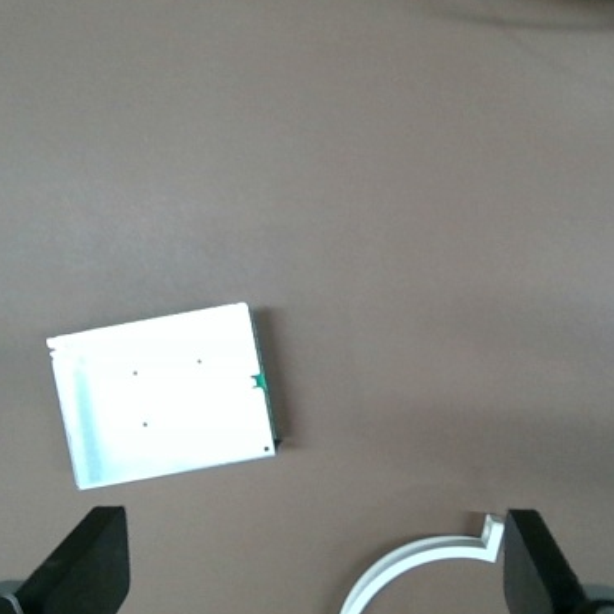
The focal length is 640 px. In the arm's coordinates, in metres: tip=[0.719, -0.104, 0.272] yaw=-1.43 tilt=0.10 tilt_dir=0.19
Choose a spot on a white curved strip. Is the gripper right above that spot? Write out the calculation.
White curved strip: at (434, 550)
Going straight down, the gripper lands at: (344, 398)
Error right in the picture ≈ 0.058 m
Error up in the picture ≈ -0.098 m
Picture right, in the arm's axes = (cos(yaw), sin(yaw)) = (cos(-1.43), sin(-1.43)) = (0.140, -0.990)
Picture up, in the arm's axes = (-sin(yaw), cos(yaw)) = (0.990, 0.140)
Move = error right × picture right + error up × picture up = 0.058 × (0.140, -0.990) + (-0.098) × (0.990, 0.140) = (-0.089, -0.071) m
New position = tip + move = (0.719, -0.104) + (-0.089, -0.071) = (0.630, -0.175) m
Distance to move = √((-0.089)² + (-0.071)²) = 0.114 m
Lined up (within 0.02 m)? 0.114 ≥ 0.02, so no
